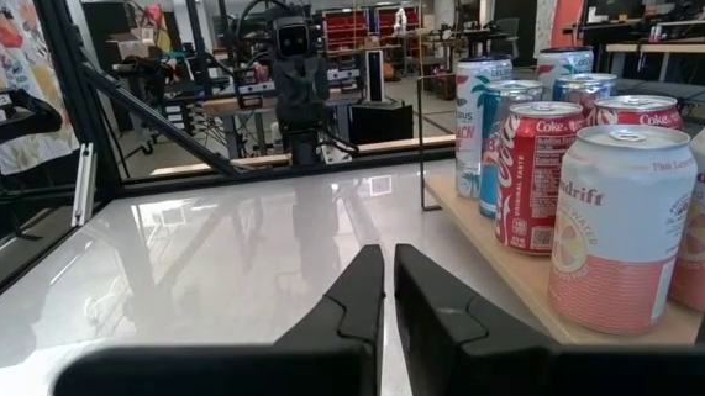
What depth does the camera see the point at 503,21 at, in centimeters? Depth: 474.7 cm.
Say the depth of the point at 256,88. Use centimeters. Somewhere near 57.5 cm.
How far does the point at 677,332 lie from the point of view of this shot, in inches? I'd estimate 9.5 in.
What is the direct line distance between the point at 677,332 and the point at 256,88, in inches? ~20.9 in
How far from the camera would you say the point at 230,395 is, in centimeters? It's about 3.5 cm away.
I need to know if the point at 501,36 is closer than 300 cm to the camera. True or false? False
